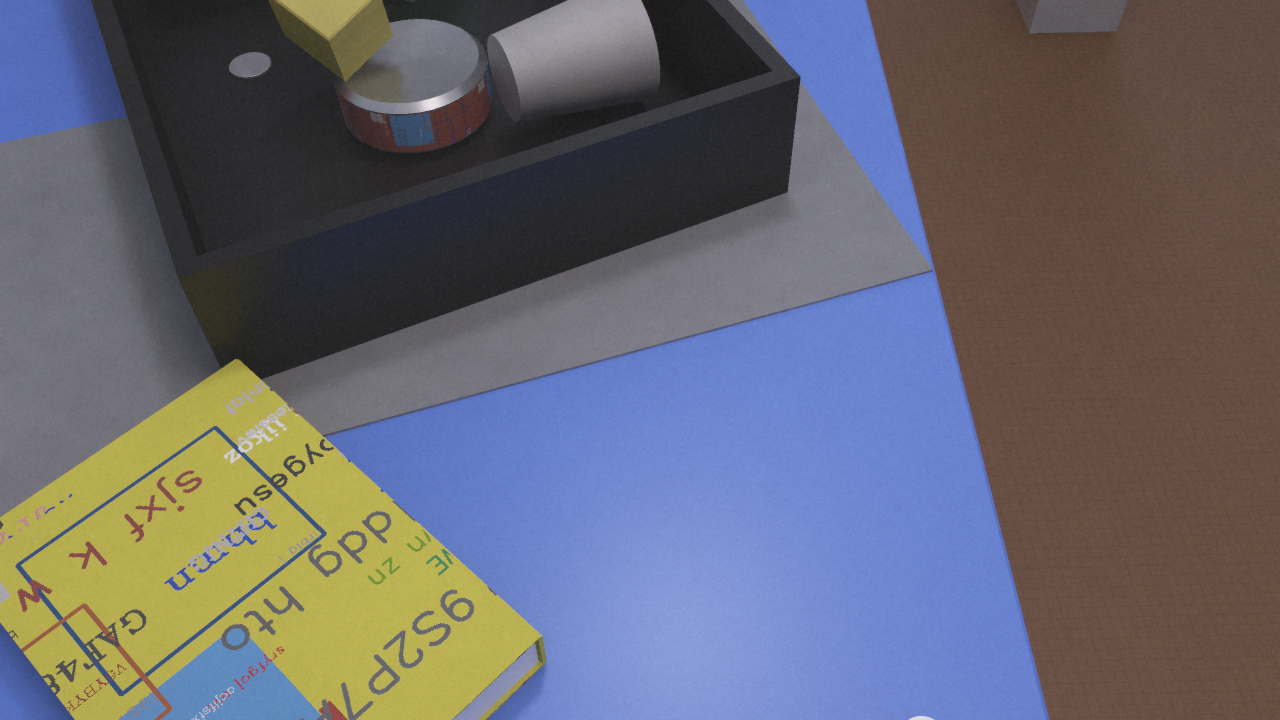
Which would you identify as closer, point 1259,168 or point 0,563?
point 0,563

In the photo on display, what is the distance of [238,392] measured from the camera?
19.57 inches

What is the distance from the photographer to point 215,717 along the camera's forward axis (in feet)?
1.324

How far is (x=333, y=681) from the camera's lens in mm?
412

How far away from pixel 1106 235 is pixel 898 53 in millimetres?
491

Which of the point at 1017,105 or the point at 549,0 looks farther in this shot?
the point at 1017,105

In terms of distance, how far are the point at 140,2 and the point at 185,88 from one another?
104 mm

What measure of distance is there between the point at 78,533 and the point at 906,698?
0.332 m

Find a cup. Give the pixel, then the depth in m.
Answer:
(575, 59), 0.598 m

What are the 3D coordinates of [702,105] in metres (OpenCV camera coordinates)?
(0.030, -0.121, 0.537)

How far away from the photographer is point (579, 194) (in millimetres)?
540

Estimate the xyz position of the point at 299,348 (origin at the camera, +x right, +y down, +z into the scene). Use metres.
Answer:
(-0.159, -0.005, 0.529)

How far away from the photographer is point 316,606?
43.1 cm

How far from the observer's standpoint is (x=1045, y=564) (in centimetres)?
127.2

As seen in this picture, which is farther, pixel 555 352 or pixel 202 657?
pixel 555 352

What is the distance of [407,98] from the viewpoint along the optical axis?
604 millimetres

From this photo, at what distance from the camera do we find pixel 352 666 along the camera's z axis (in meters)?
0.415

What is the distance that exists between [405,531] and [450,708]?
7.7 centimetres
